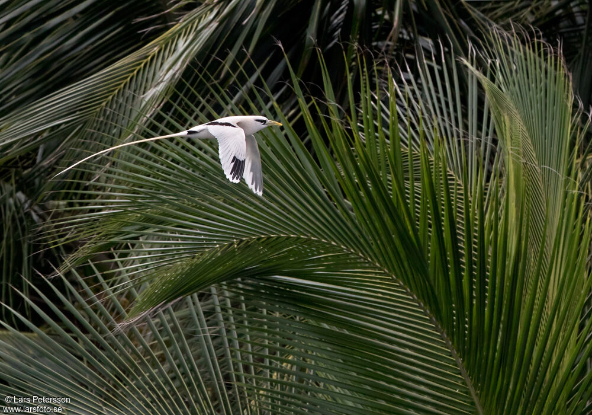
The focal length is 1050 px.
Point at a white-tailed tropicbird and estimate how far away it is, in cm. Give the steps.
Location: (228, 143)
Edges: (57, 174), (258, 147)
Apparent size = √((258 - 57)² + (174 - 147)²) = 203 px
Physical size ≈ 65.0 cm
Distance from the camera = focal length × physical size / apparent size = 1050 × 65.0 / 203 = 336.2 cm
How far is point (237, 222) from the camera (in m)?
3.320
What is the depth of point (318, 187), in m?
3.242
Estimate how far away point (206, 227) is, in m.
3.387
